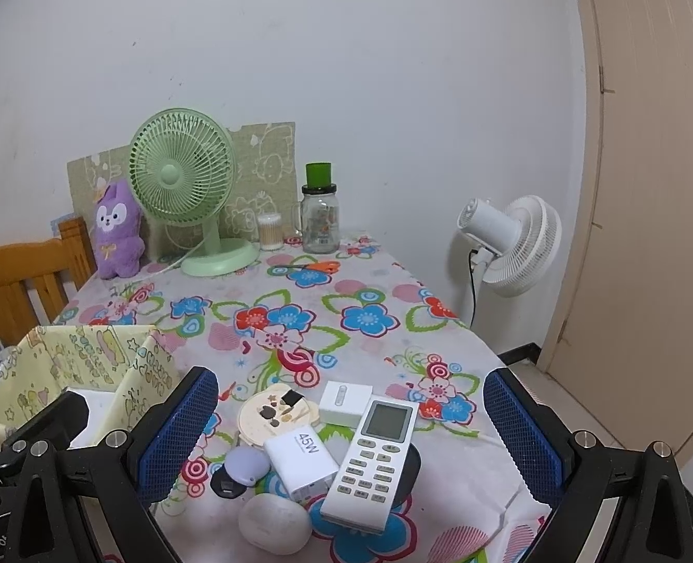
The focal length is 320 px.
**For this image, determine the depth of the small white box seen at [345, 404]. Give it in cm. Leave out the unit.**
27.6

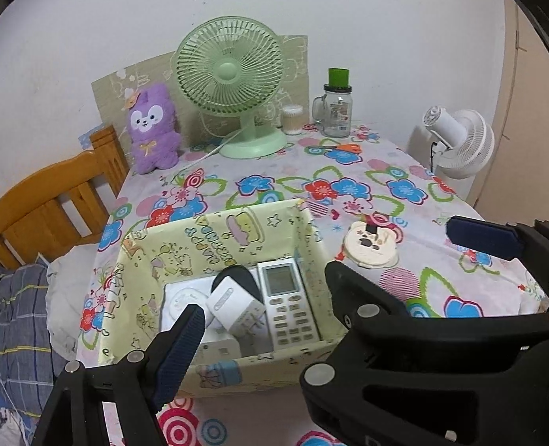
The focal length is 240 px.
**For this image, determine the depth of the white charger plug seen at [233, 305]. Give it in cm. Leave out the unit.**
21.0

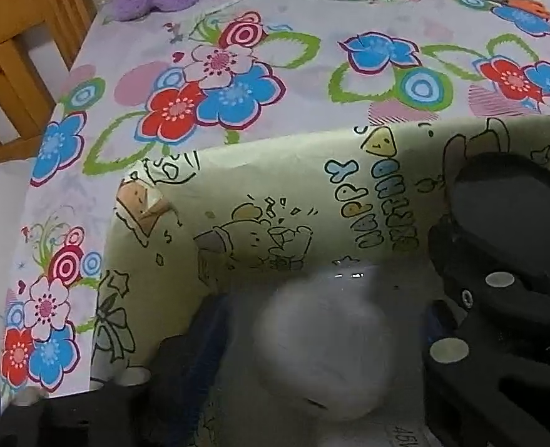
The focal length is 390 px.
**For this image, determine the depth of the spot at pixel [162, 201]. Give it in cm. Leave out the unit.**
13.2

